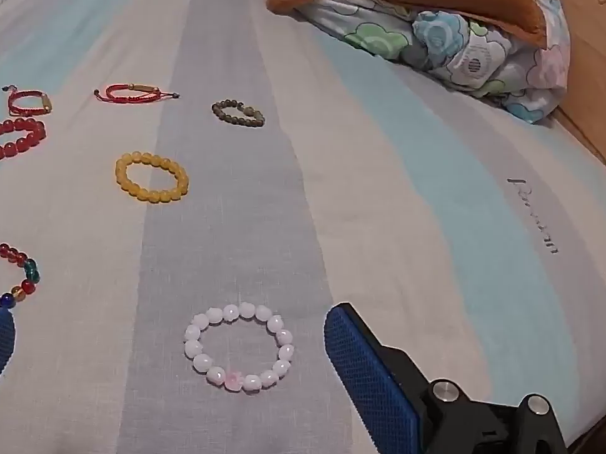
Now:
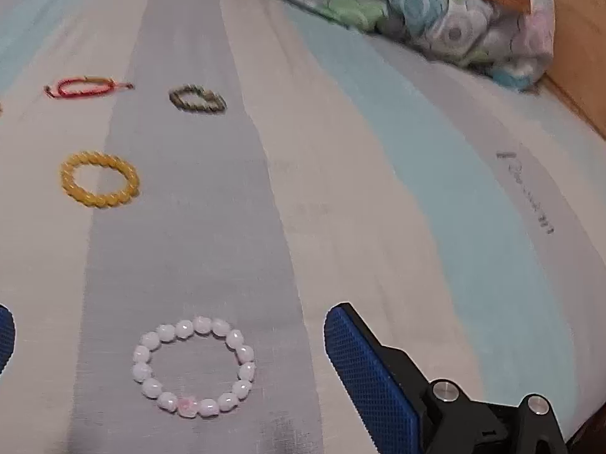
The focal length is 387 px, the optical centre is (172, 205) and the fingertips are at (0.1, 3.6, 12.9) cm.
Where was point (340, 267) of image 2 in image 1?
[365, 267]
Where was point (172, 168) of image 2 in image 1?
[217, 172]
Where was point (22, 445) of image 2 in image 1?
[75, 414]
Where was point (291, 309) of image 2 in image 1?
[323, 301]
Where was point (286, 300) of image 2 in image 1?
[319, 292]
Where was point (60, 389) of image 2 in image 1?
[115, 363]
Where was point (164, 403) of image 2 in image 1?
[213, 376]
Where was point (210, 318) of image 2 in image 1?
[254, 304]
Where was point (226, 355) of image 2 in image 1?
[266, 338]
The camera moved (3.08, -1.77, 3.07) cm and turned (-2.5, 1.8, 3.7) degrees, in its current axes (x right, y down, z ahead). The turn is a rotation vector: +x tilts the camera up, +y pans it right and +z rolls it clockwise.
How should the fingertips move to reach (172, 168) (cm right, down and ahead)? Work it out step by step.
Same point in image 1: (217, 172)
Lens distortion: small
Corrected for the turn = (217, 172) rotated by (2.5, -1.8, -3.7) degrees = (202, 153)
Disparity in x = 202 − 172 = 30 px
Pixels from centre = 202 − 172 = 30 px
Depth = (focal length × move right − pixels from centre × move ahead) / disparity = (387 × 3.08 − 30 × 3.07) / 30 = (1191.96 − 92.1) / 30 = 1099.86 / 30 = 36.7 cm
Right of the camera = (x − centre x) × depth / focal length = (172 − 172) × 36.7 / 387 = 0.0 cm
Down from the camera = (y − centre y) × depth / focal length = (168 − 205) × 36.7 / 387 = -3.5 cm
Offset = (right, down, depth) − fingertips = (0.0, -3.5, 36.7) − (0.1, 3.6, 12.9) = (-0.1, -7.1, 23.8) cm
Between the fingers? no
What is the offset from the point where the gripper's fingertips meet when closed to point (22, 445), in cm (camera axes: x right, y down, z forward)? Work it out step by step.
Same point in image 1: (75, 414)
Lens distortion: too large to triangulate
Depth by eye ≈ 18.8 cm
Right of the camera ≈ -9.1 cm
Down from the camera ≈ 14.5 cm
Offset = (right, down, depth) − fingertips = (-9.1, 14.5, 18.8) − (0.1, 3.6, 12.9) = (-9.2, 10.9, 5.9) cm
Between the fingers? no
